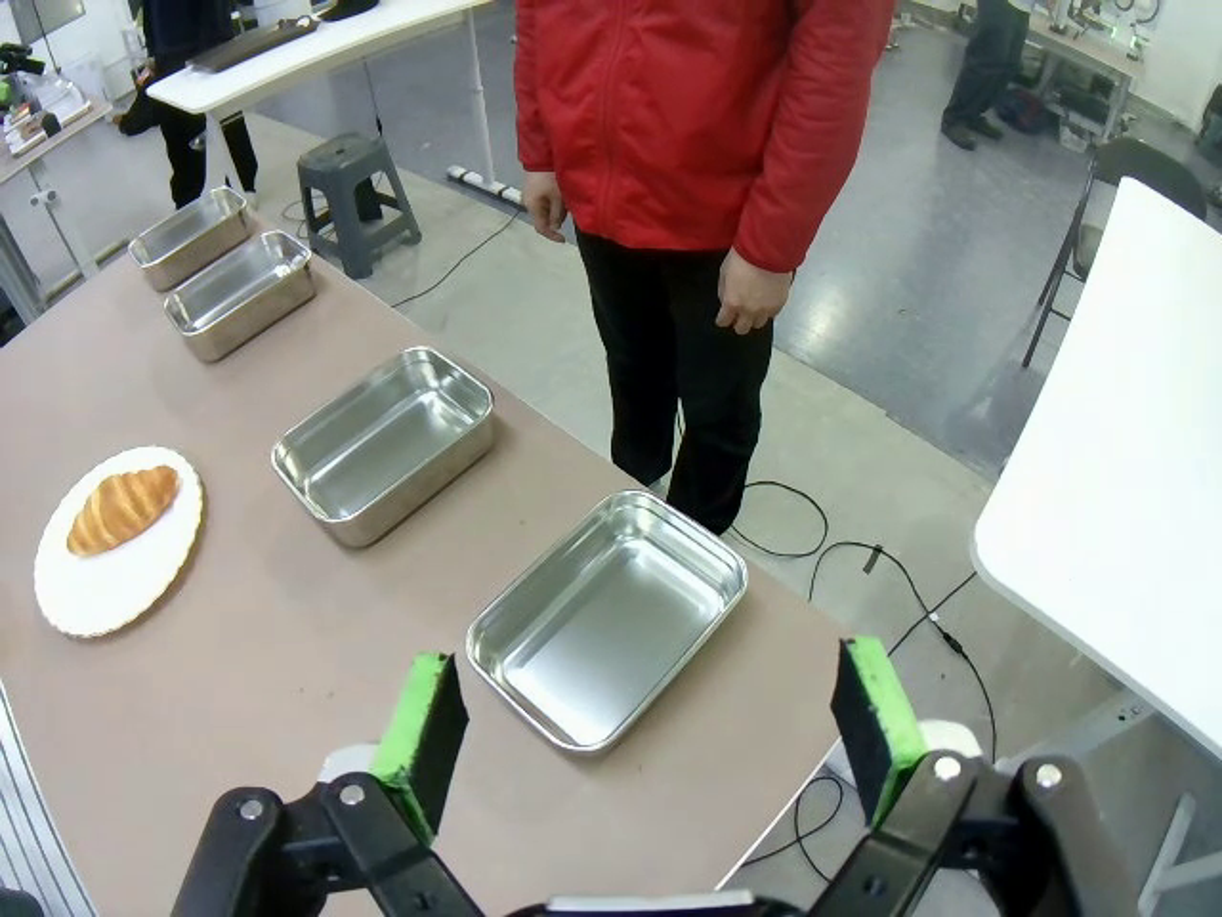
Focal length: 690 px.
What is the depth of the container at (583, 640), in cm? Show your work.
Physical size ≈ 18.6 cm
Opposite edges: (519, 711), (691, 521)
Apparent size = √((691 − 519)² + (711 − 521)²) = 256 px
Depth = focal length × physical size ÷ apparent size = 690 × 18.6 ÷ 256 = 50.1 cm
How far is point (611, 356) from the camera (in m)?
1.29
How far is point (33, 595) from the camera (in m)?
0.53
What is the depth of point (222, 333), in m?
0.69
